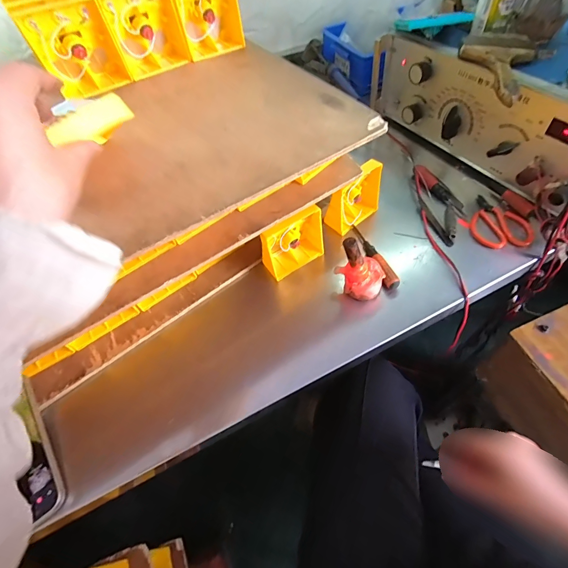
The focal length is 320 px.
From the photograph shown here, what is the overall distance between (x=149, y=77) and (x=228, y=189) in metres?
0.258

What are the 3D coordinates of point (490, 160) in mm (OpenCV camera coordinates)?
(339, -205, 495)

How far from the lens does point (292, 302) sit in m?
0.501

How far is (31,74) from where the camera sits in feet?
0.673

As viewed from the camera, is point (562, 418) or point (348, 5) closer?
point (562, 418)

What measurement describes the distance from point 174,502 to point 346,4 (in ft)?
4.458

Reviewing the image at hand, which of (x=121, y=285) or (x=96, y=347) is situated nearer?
(x=121, y=285)

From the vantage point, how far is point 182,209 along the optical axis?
277mm

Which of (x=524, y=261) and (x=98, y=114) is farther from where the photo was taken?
(x=524, y=261)

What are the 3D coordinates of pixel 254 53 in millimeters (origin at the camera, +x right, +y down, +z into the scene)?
(-40, -328, 439)

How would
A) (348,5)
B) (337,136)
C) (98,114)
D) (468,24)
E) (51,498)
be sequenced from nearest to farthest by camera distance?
(98,114) → (337,136) → (51,498) → (468,24) → (348,5)

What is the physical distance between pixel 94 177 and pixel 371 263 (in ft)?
1.049

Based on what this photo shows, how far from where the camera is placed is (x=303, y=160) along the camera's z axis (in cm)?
29.4

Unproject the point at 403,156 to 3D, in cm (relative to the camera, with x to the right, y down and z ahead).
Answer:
(23.2, -24.8, 59.4)

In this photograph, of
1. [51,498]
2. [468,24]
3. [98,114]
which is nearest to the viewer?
[98,114]

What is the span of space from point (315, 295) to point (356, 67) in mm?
569

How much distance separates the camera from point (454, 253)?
444 millimetres

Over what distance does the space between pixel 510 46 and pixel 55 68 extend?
60.7 centimetres

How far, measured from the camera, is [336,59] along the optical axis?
741 mm

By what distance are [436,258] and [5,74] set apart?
1.502 ft

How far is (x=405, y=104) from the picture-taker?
0.593 m

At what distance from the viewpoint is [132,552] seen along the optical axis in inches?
18.84

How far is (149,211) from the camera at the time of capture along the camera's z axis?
28.0 cm
